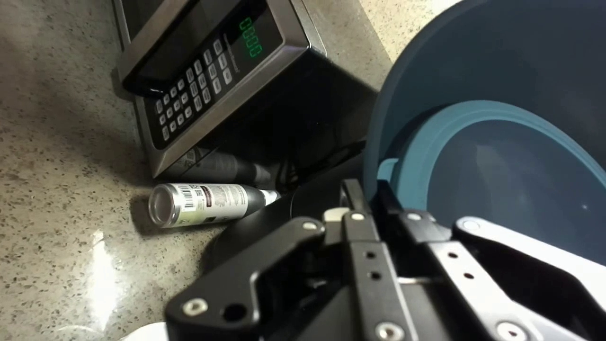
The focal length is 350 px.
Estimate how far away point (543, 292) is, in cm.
10.2
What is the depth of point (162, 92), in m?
0.412
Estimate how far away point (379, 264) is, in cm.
9.5
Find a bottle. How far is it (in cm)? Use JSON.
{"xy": [183, 204], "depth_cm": 40.5}
